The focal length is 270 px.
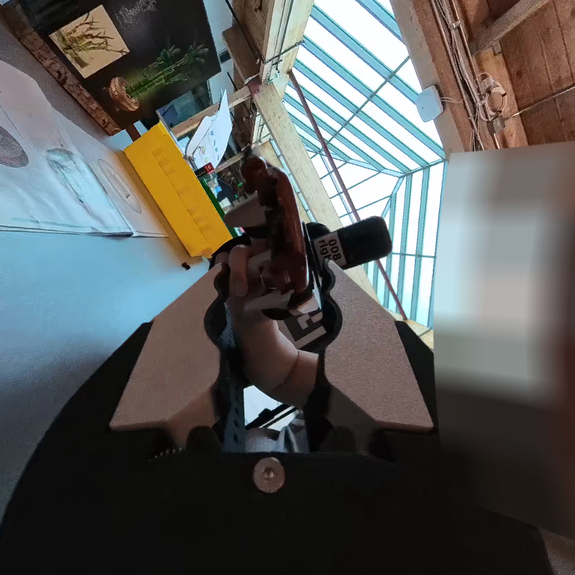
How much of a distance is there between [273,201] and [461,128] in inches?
116.62

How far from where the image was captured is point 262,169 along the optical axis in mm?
146

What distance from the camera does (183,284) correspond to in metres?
0.437

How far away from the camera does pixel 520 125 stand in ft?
7.994

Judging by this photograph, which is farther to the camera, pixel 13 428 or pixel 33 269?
pixel 33 269

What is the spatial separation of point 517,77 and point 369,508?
341.1 centimetres

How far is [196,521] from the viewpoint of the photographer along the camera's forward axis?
44 mm

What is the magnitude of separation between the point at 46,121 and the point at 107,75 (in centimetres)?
25.1

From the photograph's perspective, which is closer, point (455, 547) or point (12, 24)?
point (455, 547)

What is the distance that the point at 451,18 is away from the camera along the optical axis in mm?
2135

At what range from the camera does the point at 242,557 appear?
41 mm

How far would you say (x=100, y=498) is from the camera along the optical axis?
0.151ft

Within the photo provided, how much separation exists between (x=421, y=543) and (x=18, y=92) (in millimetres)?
408

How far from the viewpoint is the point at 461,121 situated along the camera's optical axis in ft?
7.722

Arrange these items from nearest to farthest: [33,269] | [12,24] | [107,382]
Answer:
[107,382]
[33,269]
[12,24]

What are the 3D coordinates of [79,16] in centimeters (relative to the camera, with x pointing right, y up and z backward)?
(-28.7, 37.1, -35.5)

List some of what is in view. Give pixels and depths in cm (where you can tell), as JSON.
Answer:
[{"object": "open instruction booklet", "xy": [43, 162], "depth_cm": 22.7}, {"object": "ring", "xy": [282, 224]}]

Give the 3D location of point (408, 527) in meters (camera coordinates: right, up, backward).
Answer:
(0.019, -0.039, -0.045)
